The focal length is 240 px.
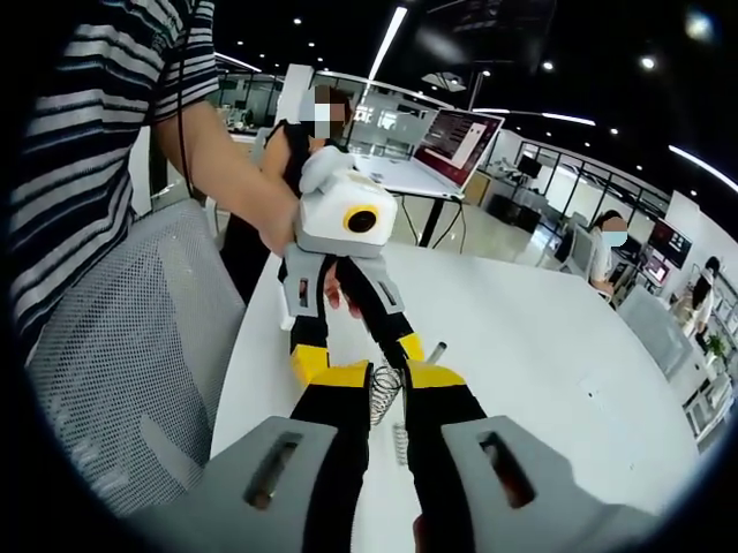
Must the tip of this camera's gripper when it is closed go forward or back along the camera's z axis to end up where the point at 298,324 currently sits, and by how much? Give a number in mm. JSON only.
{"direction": "forward", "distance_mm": 33}

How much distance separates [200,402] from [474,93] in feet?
3.450

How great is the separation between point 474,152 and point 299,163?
0.703 metres

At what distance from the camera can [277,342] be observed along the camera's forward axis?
0.291 meters

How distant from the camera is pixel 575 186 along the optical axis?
3835mm

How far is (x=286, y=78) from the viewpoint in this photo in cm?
353.1

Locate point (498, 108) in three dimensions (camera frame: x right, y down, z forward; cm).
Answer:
(279.7, -363.1, 437.4)

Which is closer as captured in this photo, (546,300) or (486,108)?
(546,300)

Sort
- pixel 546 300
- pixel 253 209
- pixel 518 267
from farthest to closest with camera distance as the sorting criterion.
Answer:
1. pixel 518 267
2. pixel 546 300
3. pixel 253 209

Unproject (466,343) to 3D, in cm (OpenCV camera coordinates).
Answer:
(15.1, 13.8, 38.9)

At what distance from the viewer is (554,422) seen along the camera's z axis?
0.254 meters

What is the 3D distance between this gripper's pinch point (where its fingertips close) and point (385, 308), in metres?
0.069

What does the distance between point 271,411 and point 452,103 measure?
600.0cm

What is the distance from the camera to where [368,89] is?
14.345 feet

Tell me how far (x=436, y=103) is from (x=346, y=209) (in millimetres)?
5860

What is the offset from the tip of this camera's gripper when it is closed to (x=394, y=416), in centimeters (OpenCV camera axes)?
(1.4, 11.5, 11.8)

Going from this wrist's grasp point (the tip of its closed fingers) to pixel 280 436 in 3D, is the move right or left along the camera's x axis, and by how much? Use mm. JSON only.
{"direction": "left", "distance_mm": 32}

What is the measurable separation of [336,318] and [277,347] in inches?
4.20

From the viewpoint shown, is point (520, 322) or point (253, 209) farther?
point (520, 322)

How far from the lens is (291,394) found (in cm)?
23.3

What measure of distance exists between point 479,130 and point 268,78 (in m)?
5.263

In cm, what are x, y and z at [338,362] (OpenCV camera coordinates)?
(-5.2, 12.6, 29.3)

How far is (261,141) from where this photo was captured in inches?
42.66

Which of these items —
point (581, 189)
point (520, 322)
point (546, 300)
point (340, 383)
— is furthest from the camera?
point (581, 189)

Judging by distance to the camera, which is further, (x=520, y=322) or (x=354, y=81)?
(x=354, y=81)

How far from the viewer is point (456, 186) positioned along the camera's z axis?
628 millimetres

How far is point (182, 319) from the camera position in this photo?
191 mm
